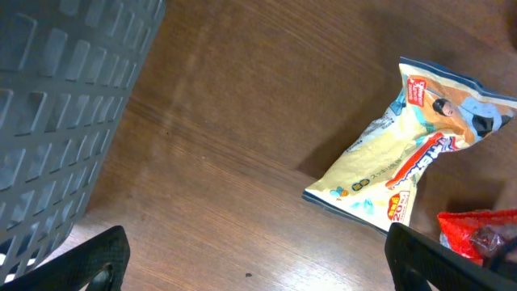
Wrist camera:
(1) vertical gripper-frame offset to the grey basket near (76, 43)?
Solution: 59 millimetres up
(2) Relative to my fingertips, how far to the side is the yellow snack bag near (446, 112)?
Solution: 170 millimetres right
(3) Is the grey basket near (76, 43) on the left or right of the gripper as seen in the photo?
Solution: left
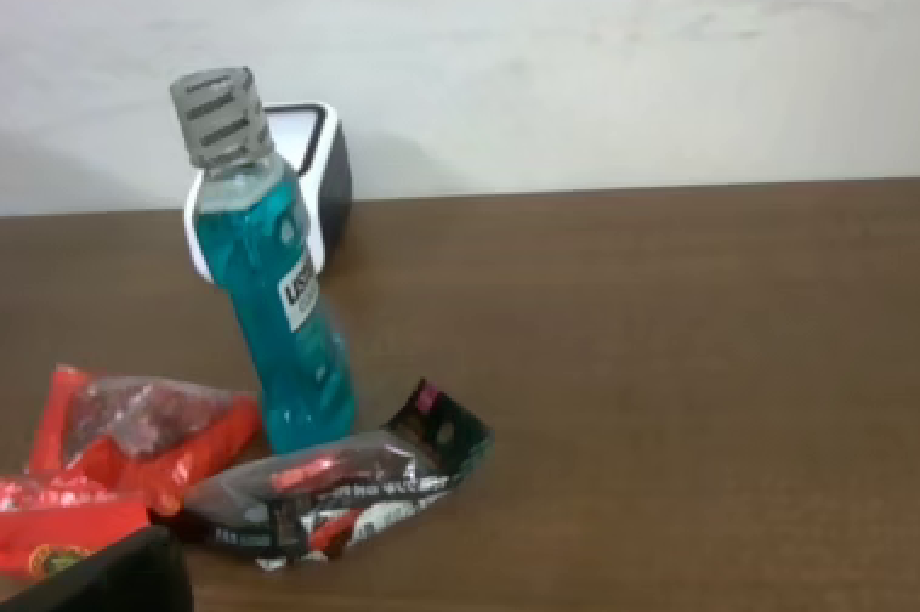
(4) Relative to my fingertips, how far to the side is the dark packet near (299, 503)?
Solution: 106 millimetres left
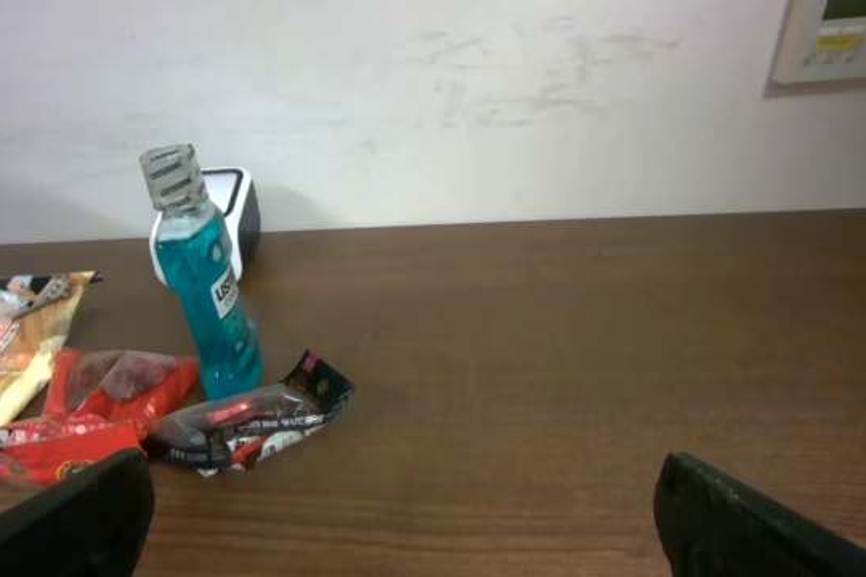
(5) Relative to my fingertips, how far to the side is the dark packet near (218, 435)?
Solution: 110 millimetres left
